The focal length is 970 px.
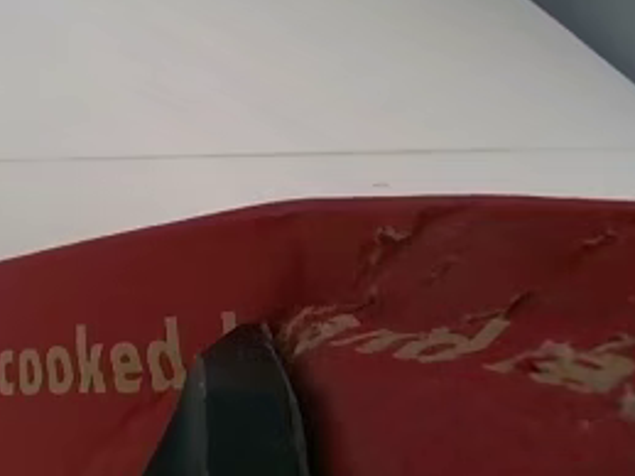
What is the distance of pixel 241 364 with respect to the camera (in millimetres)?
79

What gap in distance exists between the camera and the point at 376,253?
0.309 ft

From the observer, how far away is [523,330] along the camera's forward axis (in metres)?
0.081

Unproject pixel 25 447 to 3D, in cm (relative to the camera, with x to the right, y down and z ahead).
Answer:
(-4.0, 2.9, 12.9)

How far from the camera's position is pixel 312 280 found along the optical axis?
9.9 cm

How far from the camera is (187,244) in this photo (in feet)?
0.362

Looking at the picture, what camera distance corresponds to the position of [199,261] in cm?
10.9

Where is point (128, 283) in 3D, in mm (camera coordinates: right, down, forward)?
(-23, 6, 115)

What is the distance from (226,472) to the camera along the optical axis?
0.066 metres

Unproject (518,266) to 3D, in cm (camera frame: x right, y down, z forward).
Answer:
(1.7, 0.2, 8.5)

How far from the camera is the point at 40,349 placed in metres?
0.125

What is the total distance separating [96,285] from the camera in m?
0.118
